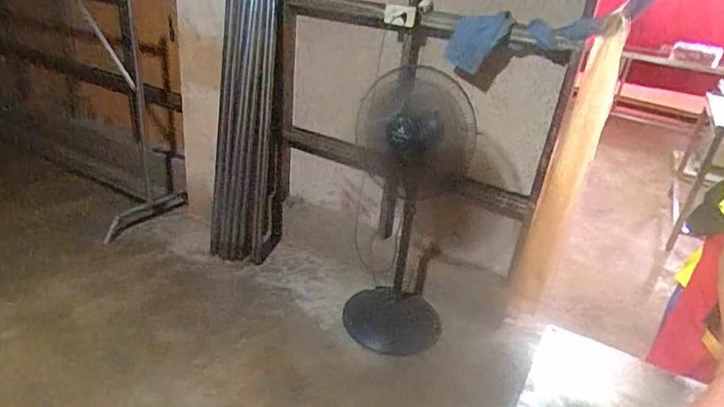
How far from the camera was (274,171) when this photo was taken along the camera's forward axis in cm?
216.1

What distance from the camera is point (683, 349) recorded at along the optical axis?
112.8 cm

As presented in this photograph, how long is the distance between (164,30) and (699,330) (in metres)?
2.319

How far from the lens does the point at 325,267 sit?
2.277m

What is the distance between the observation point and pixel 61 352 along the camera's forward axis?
1.716m

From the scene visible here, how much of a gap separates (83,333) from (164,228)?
24.69 inches

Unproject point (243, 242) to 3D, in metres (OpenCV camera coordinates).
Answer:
(-0.625, 0.205, 2.554)

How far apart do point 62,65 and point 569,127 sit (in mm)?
2377

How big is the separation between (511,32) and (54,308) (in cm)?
189.4

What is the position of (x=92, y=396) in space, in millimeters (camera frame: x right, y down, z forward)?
(-894, 642, 1609)

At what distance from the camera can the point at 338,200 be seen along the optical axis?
2.304m

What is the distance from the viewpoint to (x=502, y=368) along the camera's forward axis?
1.828 meters

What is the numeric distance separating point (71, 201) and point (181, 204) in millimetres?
488

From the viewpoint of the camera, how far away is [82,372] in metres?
1.686

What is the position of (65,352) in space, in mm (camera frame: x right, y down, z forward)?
(-1049, 529, 1720)

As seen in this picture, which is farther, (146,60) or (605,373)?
(146,60)

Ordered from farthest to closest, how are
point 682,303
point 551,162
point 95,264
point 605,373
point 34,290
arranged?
1. point 95,264
2. point 34,290
3. point 551,162
4. point 682,303
5. point 605,373

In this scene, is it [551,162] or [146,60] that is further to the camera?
[146,60]

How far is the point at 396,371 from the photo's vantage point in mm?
1832

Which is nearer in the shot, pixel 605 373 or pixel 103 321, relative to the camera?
pixel 605 373

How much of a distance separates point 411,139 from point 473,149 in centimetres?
23.4

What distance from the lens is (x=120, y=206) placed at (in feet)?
7.957

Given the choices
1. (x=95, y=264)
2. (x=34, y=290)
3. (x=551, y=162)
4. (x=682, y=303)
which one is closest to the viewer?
(x=682, y=303)
